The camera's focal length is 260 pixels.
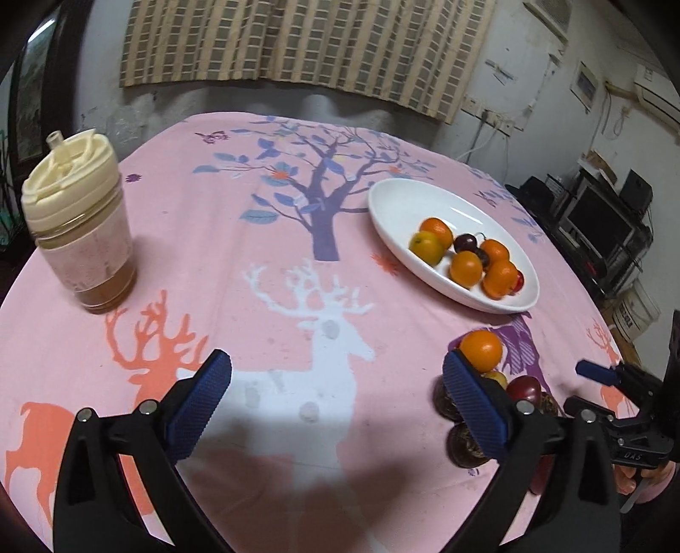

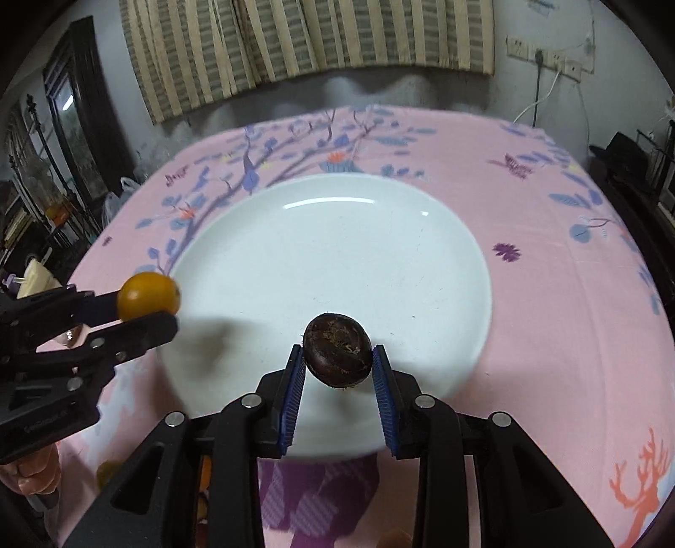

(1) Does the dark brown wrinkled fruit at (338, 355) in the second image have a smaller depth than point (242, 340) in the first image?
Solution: Yes
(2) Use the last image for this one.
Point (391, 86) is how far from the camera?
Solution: About 27.7 in
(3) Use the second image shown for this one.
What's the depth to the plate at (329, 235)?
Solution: About 9.2 in
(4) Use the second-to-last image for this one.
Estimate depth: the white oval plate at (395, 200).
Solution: About 13.5 in
